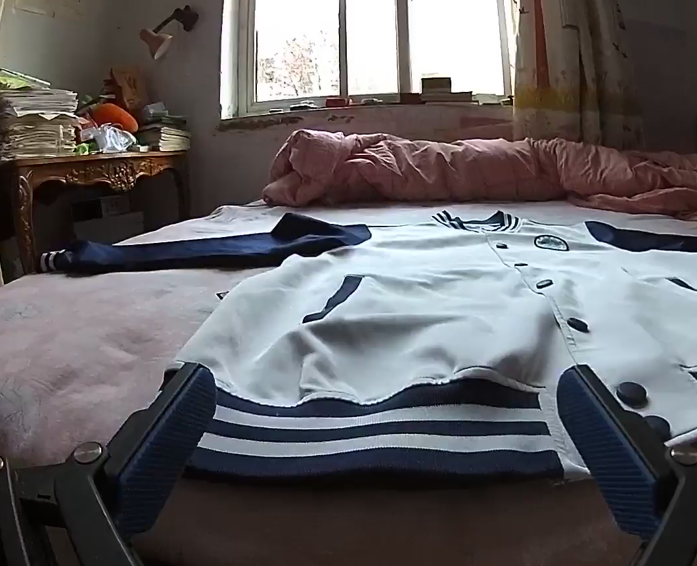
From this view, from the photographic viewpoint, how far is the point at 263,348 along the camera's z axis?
263mm

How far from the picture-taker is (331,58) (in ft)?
5.241

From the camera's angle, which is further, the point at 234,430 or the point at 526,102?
the point at 526,102

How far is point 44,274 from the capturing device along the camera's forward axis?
1.595ft

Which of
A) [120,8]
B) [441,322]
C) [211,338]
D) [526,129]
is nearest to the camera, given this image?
[211,338]

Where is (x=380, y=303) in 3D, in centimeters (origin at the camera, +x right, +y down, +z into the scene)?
(2.6, 1.7, 34.0)

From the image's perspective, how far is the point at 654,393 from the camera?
16.2 cm

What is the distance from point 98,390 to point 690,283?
0.584 m

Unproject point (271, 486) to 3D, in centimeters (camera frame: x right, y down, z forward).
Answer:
(-3.4, 8.7, 15.4)

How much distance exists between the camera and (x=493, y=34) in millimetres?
1451

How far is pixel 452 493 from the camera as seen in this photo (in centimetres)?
14.7

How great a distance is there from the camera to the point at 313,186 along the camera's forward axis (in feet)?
3.817

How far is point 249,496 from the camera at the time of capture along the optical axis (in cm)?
15.0

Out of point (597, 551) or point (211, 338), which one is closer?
point (597, 551)

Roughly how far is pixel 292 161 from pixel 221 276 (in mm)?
762

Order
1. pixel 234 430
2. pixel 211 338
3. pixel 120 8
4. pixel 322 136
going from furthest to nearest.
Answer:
pixel 120 8, pixel 322 136, pixel 211 338, pixel 234 430

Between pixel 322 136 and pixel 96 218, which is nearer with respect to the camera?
pixel 322 136

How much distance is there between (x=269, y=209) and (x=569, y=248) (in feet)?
2.689

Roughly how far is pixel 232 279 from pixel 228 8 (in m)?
1.653

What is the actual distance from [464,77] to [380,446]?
174.2cm

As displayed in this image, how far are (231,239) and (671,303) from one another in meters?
0.631

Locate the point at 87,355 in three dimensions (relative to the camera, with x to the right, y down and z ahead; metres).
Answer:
(-0.196, 0.058, 0.254)

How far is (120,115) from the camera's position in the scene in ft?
4.335
